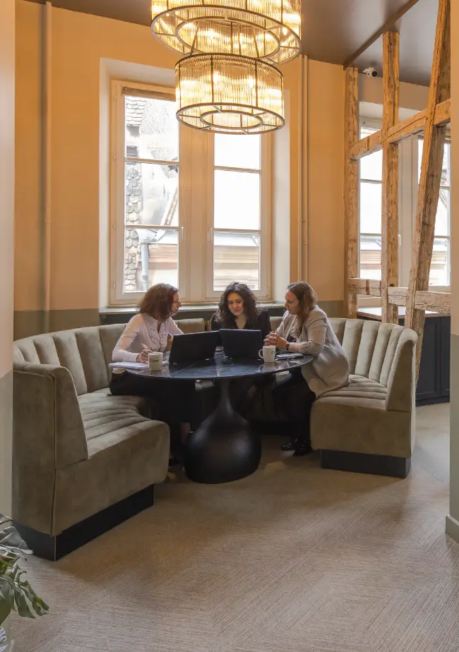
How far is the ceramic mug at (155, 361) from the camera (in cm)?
279.3
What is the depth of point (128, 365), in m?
2.89
